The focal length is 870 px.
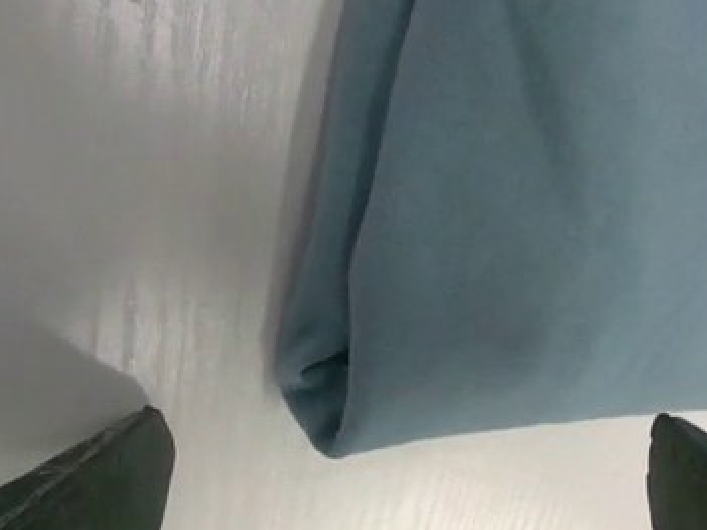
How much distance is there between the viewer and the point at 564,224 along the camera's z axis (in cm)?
17.3

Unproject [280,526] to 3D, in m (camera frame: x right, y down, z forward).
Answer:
(-0.015, 0.055, 0.179)

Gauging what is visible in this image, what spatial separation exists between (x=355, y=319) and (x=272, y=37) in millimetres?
49

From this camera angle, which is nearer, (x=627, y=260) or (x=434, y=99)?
(x=434, y=99)

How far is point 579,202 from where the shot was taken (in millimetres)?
173

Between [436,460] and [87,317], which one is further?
[436,460]

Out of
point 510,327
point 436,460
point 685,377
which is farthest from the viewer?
point 685,377

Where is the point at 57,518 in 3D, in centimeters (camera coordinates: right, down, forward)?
(-3.5, 3.0, 10.3)

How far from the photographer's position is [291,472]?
0.575 ft

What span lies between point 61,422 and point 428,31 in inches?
3.47

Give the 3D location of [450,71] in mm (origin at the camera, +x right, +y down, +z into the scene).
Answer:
(17, -33, 150)

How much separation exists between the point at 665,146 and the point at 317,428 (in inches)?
3.64

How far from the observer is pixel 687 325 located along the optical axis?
20.8cm

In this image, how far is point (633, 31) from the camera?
164mm

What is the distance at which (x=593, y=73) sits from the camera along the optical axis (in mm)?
163

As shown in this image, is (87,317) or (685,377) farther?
(685,377)

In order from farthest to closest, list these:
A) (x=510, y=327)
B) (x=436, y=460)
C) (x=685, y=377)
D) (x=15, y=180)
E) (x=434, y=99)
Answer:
(x=685, y=377), (x=436, y=460), (x=510, y=327), (x=434, y=99), (x=15, y=180)

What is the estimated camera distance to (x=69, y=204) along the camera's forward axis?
5.22 inches

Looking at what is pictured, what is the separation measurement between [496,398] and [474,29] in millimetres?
76

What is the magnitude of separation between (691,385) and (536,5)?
120mm

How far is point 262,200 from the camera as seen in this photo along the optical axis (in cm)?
14.9

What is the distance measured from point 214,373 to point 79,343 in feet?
0.083

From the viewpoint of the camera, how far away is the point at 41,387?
0.461 ft
